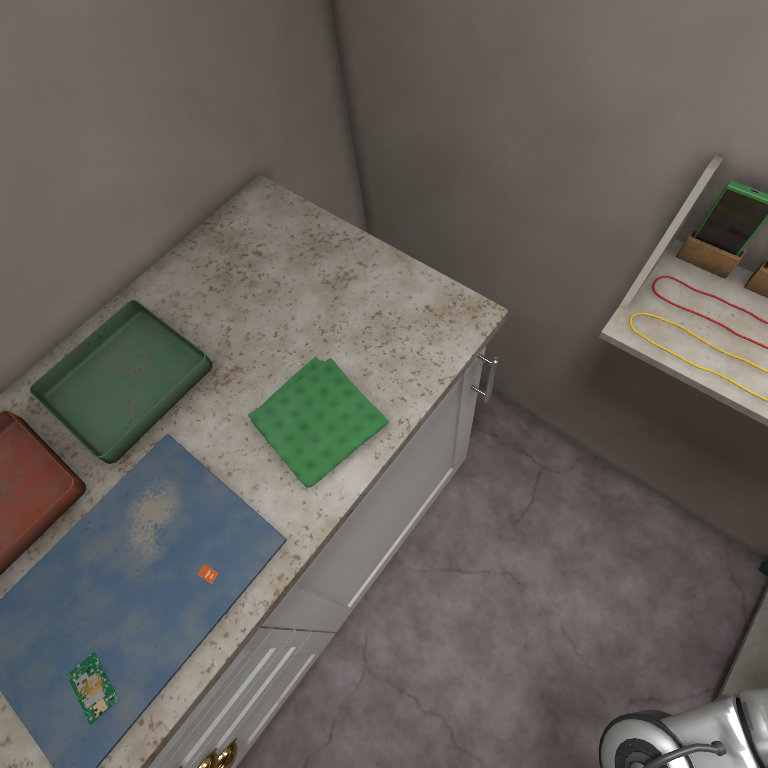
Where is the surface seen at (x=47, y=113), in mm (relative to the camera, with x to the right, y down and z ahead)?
(-461, -370, 682)

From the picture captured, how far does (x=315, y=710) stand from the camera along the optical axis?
4.467 ft

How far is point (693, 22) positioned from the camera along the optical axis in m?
0.62

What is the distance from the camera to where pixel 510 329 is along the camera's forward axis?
1385 millimetres

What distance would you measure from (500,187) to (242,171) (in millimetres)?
524

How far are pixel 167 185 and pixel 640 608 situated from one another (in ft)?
5.15

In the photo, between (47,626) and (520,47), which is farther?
(520,47)

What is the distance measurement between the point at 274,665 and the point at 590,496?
1.06 m

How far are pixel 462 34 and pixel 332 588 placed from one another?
1046 millimetres

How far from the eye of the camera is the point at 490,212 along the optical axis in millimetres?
1095

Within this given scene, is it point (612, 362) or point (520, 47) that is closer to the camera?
point (520, 47)

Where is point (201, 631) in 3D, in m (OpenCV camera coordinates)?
(-0.233, 0.316, 0.637)

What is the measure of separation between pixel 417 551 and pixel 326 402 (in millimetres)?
922

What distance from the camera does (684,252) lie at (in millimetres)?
817

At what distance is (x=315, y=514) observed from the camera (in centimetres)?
70.1

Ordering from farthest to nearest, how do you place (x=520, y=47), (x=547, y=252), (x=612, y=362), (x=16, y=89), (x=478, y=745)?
(x=478, y=745) → (x=612, y=362) → (x=547, y=252) → (x=520, y=47) → (x=16, y=89)

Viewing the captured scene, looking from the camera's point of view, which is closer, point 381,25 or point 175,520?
point 175,520

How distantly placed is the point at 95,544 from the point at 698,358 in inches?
36.11

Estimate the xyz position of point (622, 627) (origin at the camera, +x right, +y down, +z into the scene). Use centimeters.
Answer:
(66.4, 67.8, 138.7)

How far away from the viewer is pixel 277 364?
819mm

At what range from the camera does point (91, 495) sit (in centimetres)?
74.3

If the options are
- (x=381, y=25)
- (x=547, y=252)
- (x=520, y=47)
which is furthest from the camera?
(x=547, y=252)

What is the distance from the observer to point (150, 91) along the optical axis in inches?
30.50
